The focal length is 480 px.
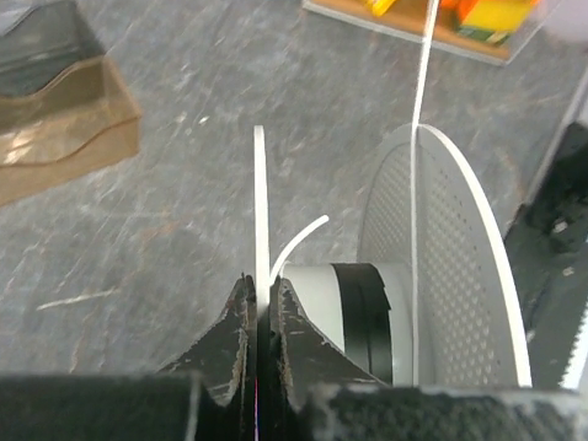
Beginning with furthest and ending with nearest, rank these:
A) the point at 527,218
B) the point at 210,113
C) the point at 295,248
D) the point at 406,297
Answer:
the point at 527,218, the point at 210,113, the point at 295,248, the point at 406,297

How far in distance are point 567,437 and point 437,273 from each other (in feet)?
0.469

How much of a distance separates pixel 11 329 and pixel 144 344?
11.1 cm

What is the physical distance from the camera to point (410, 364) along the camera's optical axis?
175 mm

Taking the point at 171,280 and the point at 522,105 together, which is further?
the point at 522,105

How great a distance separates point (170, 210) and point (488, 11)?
1.604 ft

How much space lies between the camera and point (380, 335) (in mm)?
177

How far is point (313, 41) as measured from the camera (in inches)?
24.60

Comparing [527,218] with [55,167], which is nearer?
[55,167]

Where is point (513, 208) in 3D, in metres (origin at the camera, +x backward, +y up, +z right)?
(-0.589, 0.015, 0.263)

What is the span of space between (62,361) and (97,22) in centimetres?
38.7

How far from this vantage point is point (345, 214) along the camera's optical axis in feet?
1.723

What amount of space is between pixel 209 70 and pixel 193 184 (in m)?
0.155

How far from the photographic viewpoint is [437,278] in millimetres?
171

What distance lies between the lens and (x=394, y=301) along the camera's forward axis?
0.185 m

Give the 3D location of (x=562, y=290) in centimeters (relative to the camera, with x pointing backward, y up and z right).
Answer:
(-55.0, -7.9, 30.1)

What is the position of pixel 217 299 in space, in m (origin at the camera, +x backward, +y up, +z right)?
(-0.450, -0.074, -0.073)

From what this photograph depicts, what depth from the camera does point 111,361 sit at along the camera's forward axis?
403 mm

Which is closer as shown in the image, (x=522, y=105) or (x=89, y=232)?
(x=89, y=232)

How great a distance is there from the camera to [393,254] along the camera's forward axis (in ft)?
0.713

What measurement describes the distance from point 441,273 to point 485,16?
23.46 inches

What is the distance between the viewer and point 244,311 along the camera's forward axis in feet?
0.375

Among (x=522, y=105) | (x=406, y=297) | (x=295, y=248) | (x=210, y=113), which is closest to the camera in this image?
(x=406, y=297)
